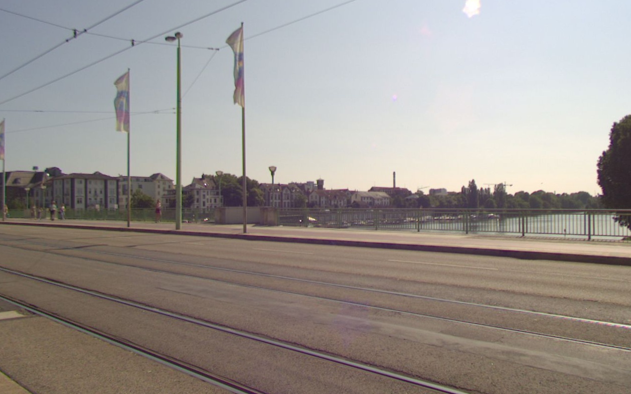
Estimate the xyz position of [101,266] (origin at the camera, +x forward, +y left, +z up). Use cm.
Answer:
(1189, 494, -157)

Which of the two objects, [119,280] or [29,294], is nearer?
[29,294]

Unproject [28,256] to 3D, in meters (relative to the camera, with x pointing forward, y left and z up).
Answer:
(14.68, 8.13, -1.63)

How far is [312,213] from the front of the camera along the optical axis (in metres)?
27.4

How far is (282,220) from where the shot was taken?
95.6 ft

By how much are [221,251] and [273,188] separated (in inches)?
516

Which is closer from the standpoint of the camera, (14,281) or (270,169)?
(14,281)

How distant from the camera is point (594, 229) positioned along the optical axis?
1728 centimetres

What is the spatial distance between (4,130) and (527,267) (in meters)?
54.1

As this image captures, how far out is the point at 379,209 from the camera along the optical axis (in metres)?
24.1

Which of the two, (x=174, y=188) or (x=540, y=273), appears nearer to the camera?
(x=540, y=273)

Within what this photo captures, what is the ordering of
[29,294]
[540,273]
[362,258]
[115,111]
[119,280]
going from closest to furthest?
[29,294]
[119,280]
[540,273]
[362,258]
[115,111]

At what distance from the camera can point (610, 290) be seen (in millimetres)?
8255

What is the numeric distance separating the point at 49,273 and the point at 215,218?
74.3 feet

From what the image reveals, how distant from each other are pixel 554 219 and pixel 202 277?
46.0ft

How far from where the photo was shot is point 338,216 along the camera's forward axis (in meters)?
26.0

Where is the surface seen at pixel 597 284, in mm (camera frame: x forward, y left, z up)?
(8853, -5188, -1566)

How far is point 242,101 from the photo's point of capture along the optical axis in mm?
24059

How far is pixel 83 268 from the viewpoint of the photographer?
37.5ft

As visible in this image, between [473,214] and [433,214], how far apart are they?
1.94 m

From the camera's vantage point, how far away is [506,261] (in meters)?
13.2

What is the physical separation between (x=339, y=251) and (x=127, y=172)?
20.5 m

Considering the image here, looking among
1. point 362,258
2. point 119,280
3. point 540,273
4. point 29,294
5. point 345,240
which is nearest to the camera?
point 29,294
